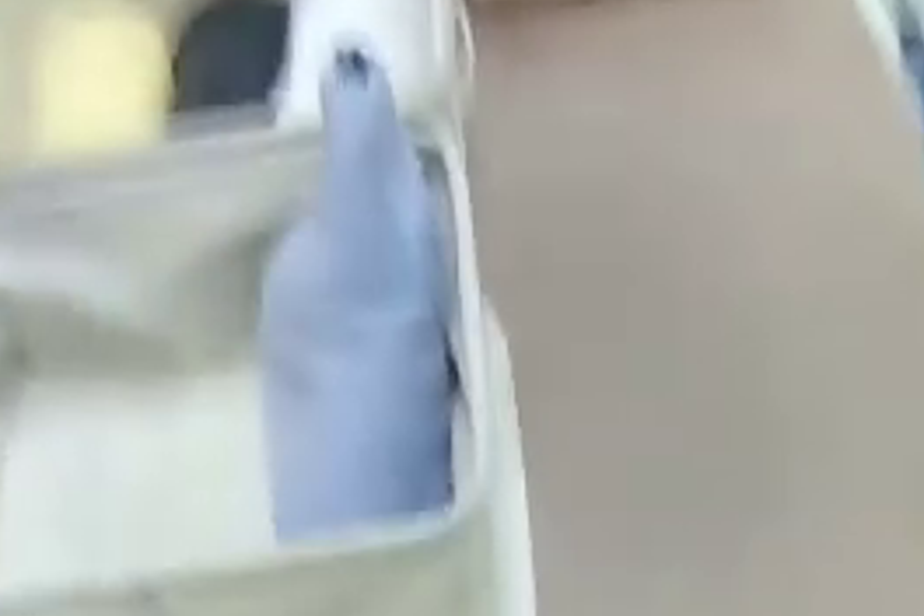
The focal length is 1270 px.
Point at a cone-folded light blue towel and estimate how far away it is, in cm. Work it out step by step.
Location: (355, 365)
Edge pixels: (264, 299), (446, 289)
Apparent size = sqrt((446 - 264)^2 + (299 - 289)^2) = 182 px
Real size: about 8.0 cm
Depth = focal length * real size / apparent size = 1270 * 8.0 / 182 = 55.8 cm
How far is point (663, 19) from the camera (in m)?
0.801
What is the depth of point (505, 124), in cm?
74.9
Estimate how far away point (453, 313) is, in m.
0.544
